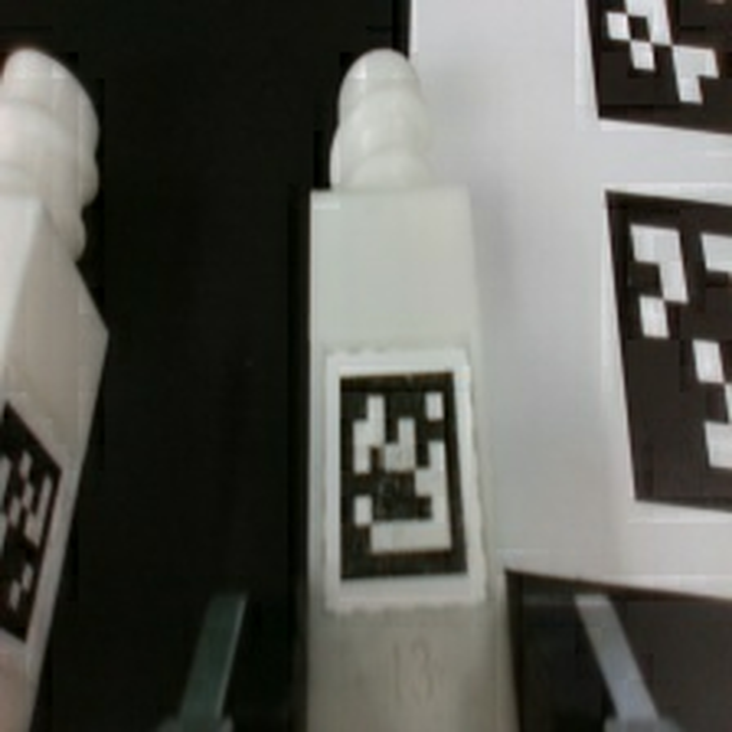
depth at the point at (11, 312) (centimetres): 9.3
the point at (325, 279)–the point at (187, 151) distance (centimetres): 7.7
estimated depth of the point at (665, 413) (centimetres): 12.2
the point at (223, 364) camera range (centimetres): 12.5
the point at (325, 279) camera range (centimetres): 8.3
